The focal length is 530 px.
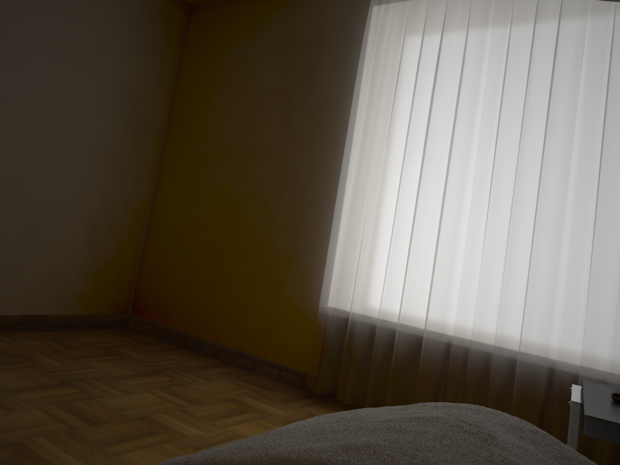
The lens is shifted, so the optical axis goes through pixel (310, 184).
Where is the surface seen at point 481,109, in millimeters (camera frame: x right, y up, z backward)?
(833, 363, -2604)

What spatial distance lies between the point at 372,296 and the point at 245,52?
1.95 meters

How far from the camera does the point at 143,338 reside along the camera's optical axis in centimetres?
362

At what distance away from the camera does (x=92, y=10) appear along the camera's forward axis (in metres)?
3.54

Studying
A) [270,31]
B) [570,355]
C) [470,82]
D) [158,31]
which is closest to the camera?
[570,355]

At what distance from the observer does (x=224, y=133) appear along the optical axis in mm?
3690

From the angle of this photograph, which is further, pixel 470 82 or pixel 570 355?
pixel 470 82

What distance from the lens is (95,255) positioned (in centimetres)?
367

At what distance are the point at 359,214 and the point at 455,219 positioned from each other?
539 millimetres

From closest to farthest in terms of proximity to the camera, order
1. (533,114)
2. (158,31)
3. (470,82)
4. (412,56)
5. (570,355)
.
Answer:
1. (570,355)
2. (533,114)
3. (470,82)
4. (412,56)
5. (158,31)

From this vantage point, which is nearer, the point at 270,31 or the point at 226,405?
the point at 226,405

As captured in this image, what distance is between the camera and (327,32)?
3.33 metres

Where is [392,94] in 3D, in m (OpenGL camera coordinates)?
(0.44, 0.48, -2.88)

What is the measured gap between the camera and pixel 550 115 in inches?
93.2

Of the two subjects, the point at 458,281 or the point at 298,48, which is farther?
the point at 298,48

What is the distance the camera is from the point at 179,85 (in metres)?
4.07

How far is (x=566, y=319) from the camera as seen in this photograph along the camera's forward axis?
7.23ft

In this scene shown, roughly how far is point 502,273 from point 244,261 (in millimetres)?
1614

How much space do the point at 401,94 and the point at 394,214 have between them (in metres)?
0.64

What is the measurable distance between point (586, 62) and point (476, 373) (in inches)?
57.3

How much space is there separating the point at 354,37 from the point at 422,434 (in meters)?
2.67

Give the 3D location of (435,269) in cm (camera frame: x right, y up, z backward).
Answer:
(59, -40, -254)

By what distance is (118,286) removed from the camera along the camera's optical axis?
12.6 feet
